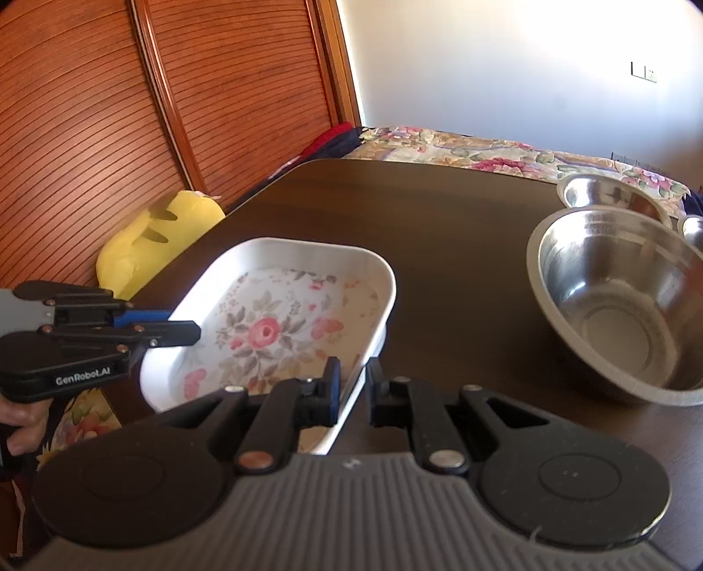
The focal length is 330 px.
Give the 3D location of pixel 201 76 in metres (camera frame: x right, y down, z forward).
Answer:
(-0.429, -0.593, 0.693)

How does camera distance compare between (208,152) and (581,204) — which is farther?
(208,152)

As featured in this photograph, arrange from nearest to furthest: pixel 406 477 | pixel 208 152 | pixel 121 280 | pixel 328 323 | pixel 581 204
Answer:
1. pixel 406 477
2. pixel 328 323
3. pixel 581 204
4. pixel 121 280
5. pixel 208 152

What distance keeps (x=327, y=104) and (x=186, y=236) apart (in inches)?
32.95

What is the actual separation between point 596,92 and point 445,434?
2034 millimetres

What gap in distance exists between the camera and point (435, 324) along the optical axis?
0.722 ft

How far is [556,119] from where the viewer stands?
1413mm

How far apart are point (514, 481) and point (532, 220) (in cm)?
30.1

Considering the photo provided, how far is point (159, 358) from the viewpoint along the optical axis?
16.4 centimetres

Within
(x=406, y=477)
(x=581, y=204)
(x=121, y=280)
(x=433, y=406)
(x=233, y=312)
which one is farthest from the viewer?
(x=121, y=280)

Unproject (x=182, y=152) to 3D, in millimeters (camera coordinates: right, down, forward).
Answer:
(-465, -370, 740)

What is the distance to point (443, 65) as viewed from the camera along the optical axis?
157.6 cm

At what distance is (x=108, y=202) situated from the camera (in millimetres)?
625

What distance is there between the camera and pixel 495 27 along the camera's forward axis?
1.240 meters

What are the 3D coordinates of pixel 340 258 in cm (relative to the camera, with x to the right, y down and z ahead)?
(-0.8, -1.7, 18.3)

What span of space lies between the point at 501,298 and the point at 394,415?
16.8cm

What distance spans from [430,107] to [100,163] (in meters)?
1.867

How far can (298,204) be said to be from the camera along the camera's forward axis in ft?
1.315

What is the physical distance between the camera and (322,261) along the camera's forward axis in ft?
0.614

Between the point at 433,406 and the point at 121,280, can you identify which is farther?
the point at 121,280

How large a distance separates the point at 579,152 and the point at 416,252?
1886 millimetres

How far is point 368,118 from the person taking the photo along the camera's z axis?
2098 mm

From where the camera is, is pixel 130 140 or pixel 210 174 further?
pixel 210 174
